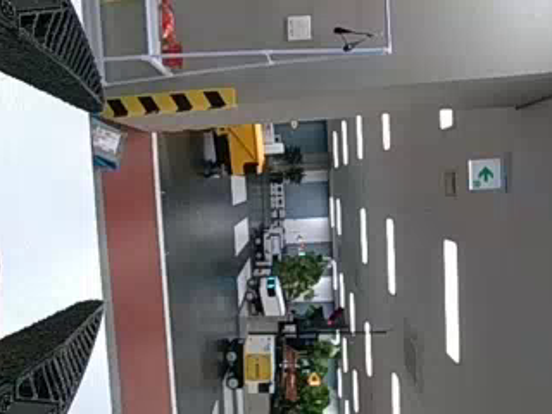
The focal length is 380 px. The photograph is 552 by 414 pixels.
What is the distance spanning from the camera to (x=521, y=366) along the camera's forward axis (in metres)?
2.849

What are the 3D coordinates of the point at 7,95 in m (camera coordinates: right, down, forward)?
(-0.270, -0.112, 0.355)

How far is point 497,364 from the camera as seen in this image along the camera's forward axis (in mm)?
3188

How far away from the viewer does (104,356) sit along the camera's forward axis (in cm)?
51.5

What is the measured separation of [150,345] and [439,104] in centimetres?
274.4

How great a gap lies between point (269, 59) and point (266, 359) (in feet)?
14.318

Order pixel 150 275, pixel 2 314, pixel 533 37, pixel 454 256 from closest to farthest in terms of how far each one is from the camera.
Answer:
pixel 2 314
pixel 533 37
pixel 150 275
pixel 454 256

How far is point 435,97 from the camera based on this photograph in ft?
7.542

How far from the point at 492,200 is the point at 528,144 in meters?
0.634

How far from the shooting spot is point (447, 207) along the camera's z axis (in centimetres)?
405.2

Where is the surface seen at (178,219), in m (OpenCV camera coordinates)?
(-0.987, 0.130, 3.715)

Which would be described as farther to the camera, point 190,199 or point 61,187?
point 190,199

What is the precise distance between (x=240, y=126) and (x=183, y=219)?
1414 mm

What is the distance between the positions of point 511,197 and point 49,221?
317.2cm

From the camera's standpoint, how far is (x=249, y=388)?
5171mm

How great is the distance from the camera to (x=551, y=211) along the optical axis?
2460 millimetres

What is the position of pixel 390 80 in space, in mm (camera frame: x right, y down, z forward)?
(589, -656, 1963)

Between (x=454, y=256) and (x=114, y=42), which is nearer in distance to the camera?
(x=114, y=42)

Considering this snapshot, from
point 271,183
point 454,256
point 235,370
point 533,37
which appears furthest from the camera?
point 271,183

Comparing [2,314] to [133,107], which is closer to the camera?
[2,314]

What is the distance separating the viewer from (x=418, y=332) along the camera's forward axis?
17.013 feet

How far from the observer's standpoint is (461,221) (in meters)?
3.730

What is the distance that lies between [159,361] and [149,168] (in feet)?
5.287
